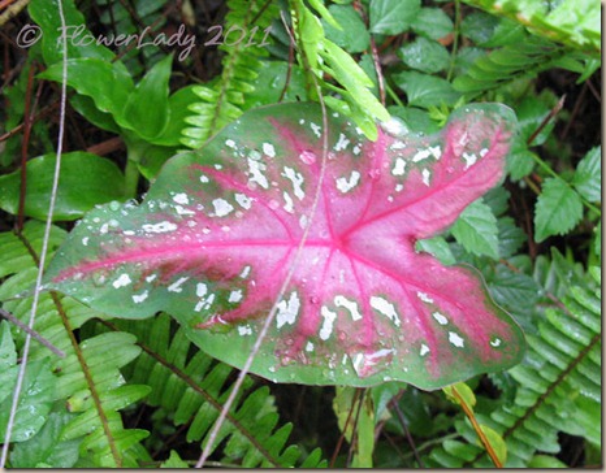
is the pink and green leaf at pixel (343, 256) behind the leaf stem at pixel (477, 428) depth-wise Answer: No
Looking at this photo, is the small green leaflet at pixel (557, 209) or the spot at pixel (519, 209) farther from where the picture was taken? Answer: The spot at pixel (519, 209)
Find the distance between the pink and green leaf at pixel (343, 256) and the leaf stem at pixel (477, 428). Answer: 0.127 metres
